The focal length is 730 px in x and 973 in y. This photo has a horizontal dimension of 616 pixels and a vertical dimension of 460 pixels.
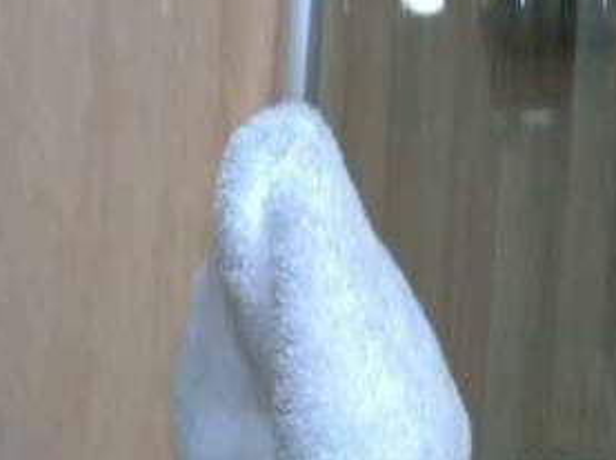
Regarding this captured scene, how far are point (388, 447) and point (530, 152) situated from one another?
53.6 centimetres

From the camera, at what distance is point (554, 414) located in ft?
2.029

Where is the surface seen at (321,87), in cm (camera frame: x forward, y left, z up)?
(76.1, -1.5, 10.7)

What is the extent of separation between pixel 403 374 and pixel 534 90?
538mm

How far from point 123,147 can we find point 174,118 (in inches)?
2.59

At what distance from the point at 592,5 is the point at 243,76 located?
327 mm

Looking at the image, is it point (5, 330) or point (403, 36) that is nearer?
point (5, 330)

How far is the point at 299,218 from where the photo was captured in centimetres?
17.3

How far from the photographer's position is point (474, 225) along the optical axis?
2.209 feet

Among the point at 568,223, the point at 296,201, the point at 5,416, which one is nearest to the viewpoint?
the point at 296,201

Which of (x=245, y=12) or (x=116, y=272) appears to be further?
(x=245, y=12)

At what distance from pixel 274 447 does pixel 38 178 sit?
42.2 centimetres

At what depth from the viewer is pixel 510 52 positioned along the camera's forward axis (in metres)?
0.677

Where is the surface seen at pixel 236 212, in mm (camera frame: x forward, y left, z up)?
(176, 17, 3)

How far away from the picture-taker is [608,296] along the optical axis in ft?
2.002

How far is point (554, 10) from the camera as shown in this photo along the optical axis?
66.2 centimetres

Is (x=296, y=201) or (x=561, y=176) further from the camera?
(x=561, y=176)

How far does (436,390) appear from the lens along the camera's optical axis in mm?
175

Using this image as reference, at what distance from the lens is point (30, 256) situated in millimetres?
530

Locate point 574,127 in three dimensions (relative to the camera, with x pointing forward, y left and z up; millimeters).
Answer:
(641, -234, 66)

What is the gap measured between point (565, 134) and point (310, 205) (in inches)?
20.67

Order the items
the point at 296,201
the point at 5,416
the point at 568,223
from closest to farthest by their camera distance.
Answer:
the point at 296,201, the point at 5,416, the point at 568,223

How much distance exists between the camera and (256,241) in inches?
6.85
